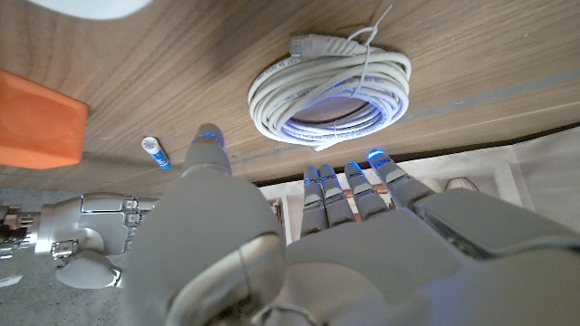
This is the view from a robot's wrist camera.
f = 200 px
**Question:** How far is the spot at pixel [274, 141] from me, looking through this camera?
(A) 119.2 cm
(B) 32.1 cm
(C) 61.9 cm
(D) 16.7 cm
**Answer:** (B)

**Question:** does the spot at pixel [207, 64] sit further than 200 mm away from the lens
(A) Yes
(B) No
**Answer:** (B)

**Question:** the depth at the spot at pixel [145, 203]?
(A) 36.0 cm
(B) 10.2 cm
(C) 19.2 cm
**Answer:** (A)

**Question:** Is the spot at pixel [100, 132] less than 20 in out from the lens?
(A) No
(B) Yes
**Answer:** (B)

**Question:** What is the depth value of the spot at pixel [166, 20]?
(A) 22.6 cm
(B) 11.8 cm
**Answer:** (B)

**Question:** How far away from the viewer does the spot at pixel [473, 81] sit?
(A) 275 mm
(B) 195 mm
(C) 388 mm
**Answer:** (B)

